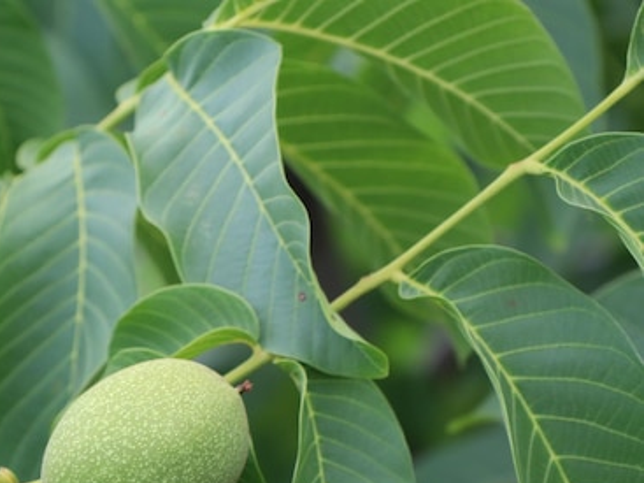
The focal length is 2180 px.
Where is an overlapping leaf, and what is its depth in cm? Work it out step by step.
Position in the image: (237, 194)
Opposite edges: (174, 46), (322, 369)
Span in the image = √((322 - 174)² + (369 - 46)²) = 355 px
Physical span ≈ 8.9 cm
Distance = focal length · physical span / span in the image = 2180 · 8.9 / 355 = 54.7 cm
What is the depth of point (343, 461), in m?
0.525
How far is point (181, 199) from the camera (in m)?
0.551
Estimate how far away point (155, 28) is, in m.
0.674
